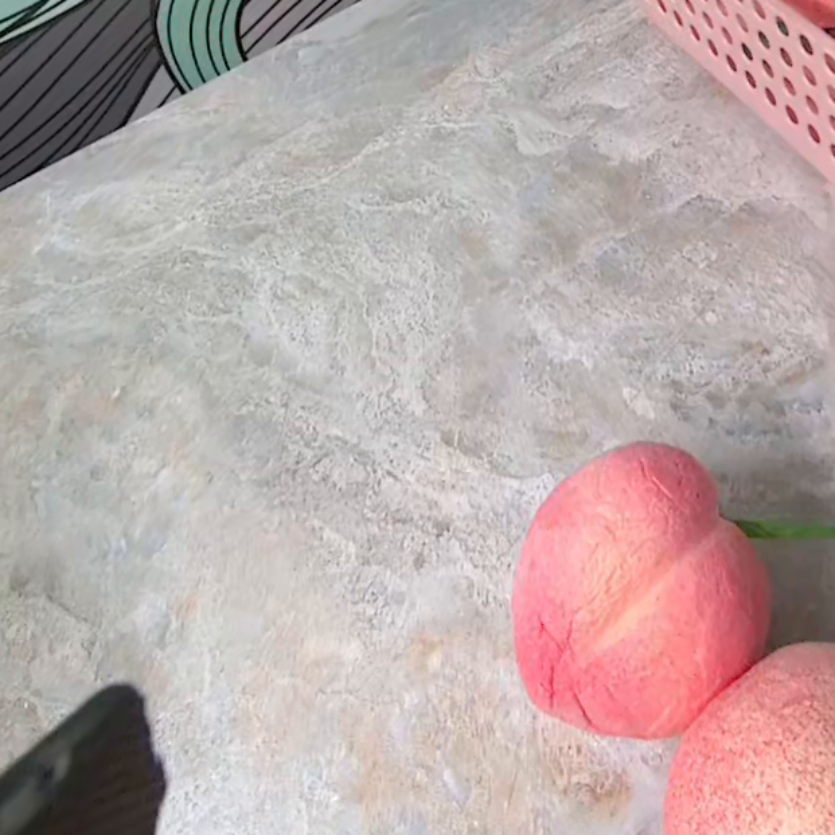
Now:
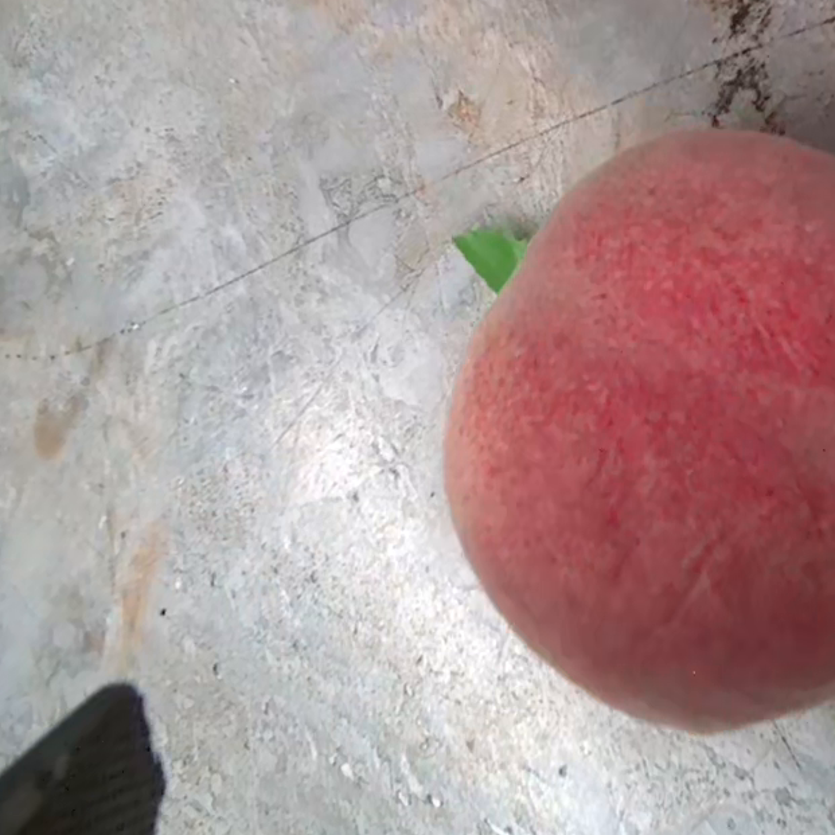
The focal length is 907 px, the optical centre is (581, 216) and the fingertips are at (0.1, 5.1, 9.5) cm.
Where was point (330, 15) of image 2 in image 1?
[366, 818]
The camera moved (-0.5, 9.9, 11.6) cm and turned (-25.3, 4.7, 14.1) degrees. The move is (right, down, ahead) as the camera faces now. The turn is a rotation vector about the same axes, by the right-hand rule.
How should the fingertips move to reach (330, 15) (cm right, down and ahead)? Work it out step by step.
In image 1: (366, 818)
Lens distortion: small, but non-square pixels can throw off triangulation
Estimated depth ≈ 21.3 cm
Right of the camera ≈ -5.9 cm
Down from the camera ≈ -4.4 cm
From the fingertips = (right, down, depth) - fingertips = (-5.9, -4.4, 21.3) - (0.1, 5.1, 9.5) = (-6.0, -9.5, 11.8) cm
Would closing now pinch that exact spot? no
